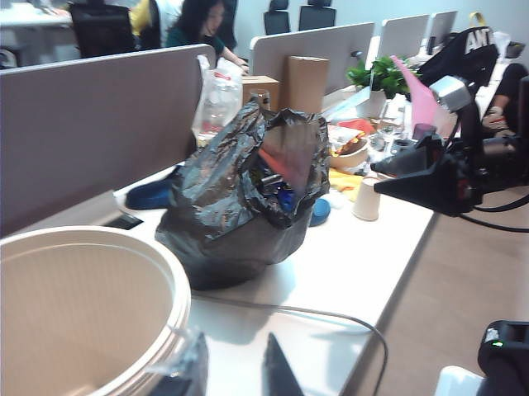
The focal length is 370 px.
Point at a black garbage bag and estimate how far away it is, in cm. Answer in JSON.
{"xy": [223, 228], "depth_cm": 56.7}
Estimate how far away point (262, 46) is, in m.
1.300
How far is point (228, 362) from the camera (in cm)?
59.8
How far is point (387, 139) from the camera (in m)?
1.274
